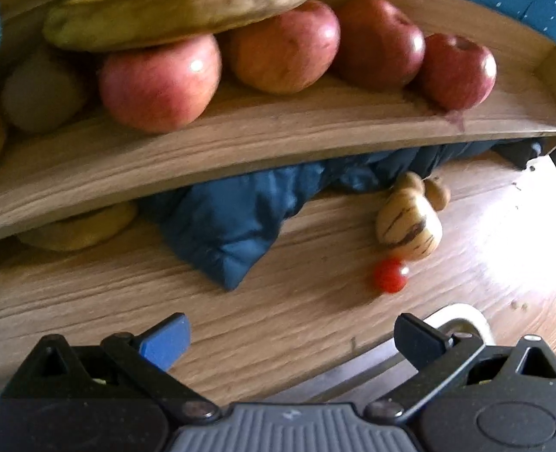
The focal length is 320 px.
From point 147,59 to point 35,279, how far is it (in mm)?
171

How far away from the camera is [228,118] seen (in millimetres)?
177

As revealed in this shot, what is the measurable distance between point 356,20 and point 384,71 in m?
0.039

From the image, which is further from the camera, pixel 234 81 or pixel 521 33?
pixel 521 33

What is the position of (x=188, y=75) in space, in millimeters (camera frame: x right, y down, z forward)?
(-41, -68, 130)

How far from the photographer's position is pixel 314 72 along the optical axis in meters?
0.165

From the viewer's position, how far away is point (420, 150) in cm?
24.5

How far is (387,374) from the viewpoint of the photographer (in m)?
0.191

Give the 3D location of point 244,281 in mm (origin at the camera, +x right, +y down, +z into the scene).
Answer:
(-22, 36, 207)

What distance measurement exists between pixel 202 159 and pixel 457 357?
0.147m

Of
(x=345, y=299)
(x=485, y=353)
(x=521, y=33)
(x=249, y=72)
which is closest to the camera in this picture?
(x=485, y=353)

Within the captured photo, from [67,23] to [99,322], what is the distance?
0.174 m

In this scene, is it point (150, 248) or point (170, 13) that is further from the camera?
point (150, 248)

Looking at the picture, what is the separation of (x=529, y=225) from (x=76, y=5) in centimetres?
42.0

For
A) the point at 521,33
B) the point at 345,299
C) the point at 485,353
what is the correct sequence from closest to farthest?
the point at 485,353 < the point at 345,299 < the point at 521,33

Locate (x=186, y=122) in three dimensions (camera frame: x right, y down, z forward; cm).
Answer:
(-4.7, -5.3, 15.4)

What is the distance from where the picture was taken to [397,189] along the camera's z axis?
9.22 inches

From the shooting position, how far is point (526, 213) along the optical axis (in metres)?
0.280

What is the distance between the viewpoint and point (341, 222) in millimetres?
237

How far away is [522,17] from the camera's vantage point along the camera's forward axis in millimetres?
231

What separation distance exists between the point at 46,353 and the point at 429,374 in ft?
0.357

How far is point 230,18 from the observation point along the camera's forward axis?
0.111 metres
